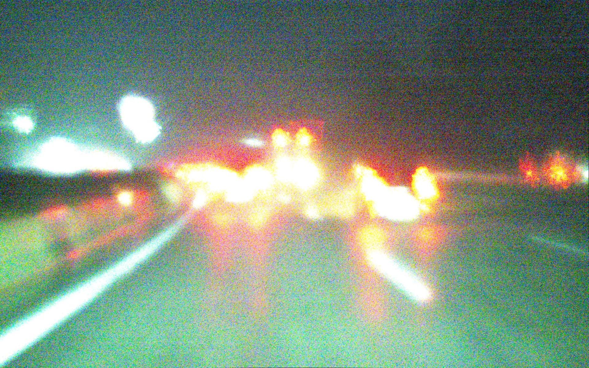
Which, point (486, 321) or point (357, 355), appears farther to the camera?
point (486, 321)

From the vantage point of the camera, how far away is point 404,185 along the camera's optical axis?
25.5 m

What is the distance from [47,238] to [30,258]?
133 centimetres

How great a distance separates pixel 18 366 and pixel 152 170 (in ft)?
94.0

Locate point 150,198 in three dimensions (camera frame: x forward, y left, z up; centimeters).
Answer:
(3666, 494, -63)

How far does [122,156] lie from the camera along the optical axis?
36523 millimetres

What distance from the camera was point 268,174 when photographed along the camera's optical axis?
114 feet

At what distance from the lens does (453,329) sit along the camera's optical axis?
10023 mm

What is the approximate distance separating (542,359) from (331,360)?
1.67 meters

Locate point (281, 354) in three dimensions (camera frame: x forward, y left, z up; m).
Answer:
(8.55, 0.09, -1.41)

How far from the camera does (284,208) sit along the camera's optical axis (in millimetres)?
34563

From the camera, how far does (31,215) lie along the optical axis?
51.4 ft

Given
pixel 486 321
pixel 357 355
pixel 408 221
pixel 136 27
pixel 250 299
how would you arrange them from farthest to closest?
pixel 136 27 → pixel 408 221 → pixel 250 299 → pixel 486 321 → pixel 357 355

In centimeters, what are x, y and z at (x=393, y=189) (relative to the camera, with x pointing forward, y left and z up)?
(2550, -245, -22)

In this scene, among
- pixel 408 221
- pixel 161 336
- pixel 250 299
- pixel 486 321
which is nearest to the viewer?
pixel 161 336

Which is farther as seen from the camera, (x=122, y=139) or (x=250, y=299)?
(x=122, y=139)

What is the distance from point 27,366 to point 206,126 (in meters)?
28.8

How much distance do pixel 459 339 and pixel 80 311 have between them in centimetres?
418

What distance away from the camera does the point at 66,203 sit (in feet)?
62.9

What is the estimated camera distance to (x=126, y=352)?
8.71m

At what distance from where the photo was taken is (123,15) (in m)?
36.1

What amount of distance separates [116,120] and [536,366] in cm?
2950

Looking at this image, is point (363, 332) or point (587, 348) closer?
point (587, 348)
